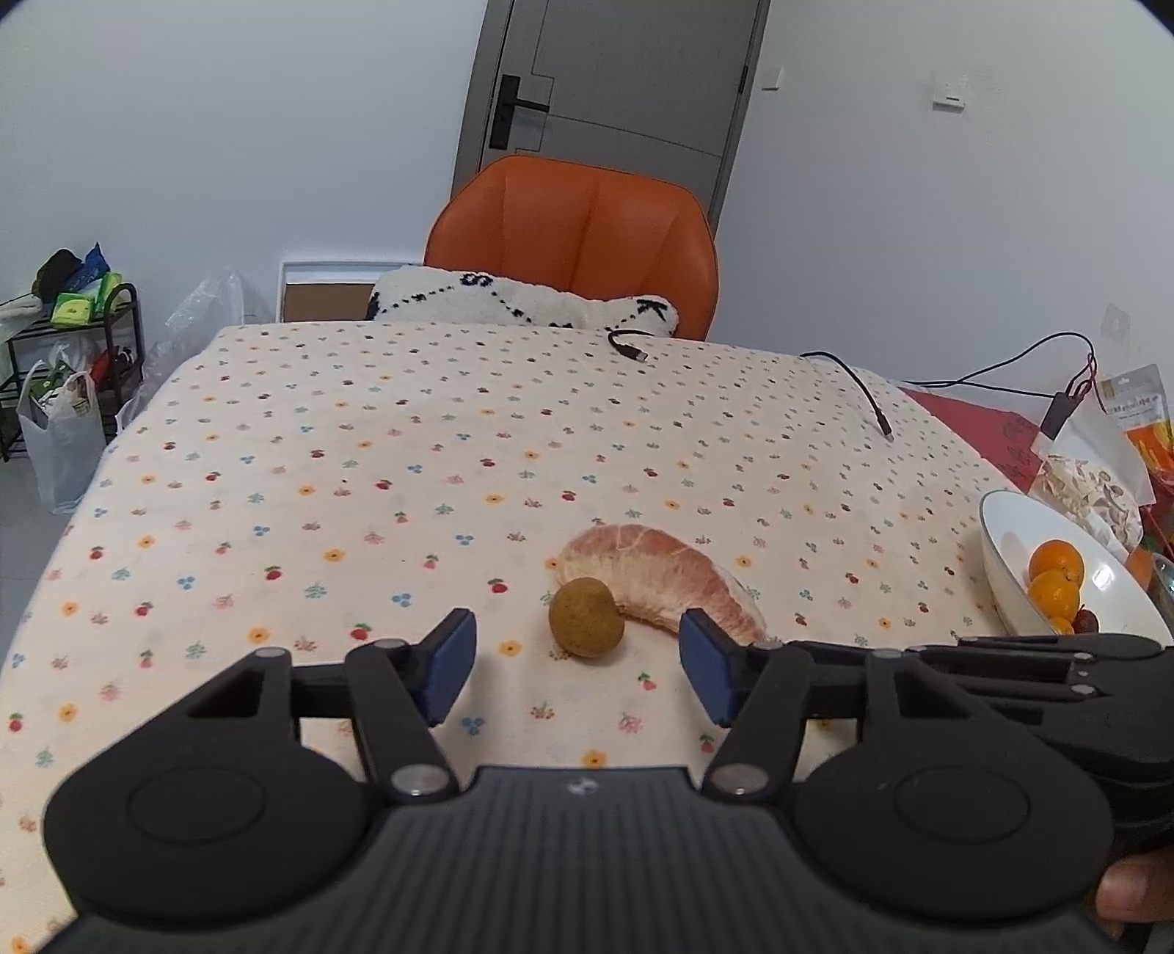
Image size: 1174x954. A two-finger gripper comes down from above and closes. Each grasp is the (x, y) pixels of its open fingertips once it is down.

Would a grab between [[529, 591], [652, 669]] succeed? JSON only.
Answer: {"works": true}

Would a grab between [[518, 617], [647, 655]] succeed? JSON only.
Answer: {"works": true}

